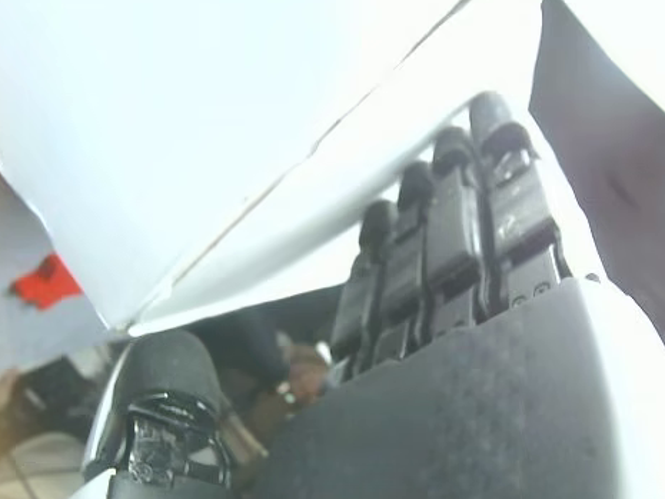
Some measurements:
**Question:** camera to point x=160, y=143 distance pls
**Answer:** Approximately 11.9 centimetres.

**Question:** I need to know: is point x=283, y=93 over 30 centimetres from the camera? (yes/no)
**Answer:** No.

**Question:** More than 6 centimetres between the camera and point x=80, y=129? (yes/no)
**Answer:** Yes.

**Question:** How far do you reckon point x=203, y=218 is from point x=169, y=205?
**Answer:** Approximately 1.1 centimetres.

